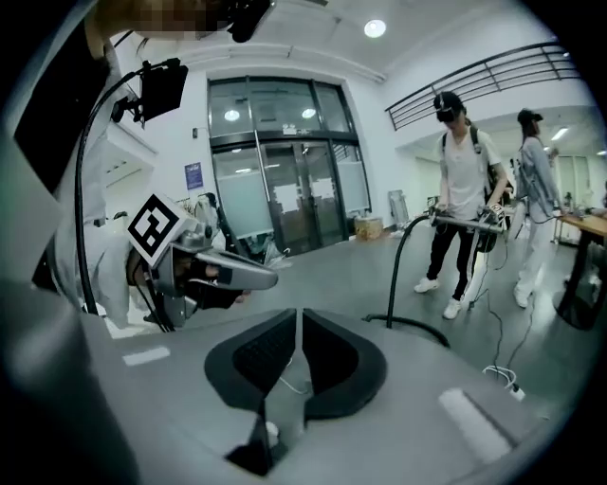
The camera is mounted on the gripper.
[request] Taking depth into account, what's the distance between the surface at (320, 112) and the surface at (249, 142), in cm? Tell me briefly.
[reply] Between the surface at (320, 112) and the surface at (249, 142), the distance is 198.8 centimetres.
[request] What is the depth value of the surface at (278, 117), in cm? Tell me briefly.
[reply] The surface at (278, 117) has a depth from the camera of 266.6 centimetres.
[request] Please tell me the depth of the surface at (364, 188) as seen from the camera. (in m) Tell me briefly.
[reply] Along the camera's viewing axis, the surface at (364, 188) is 3.559 metres out.
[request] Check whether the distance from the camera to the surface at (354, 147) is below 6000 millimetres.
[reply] yes
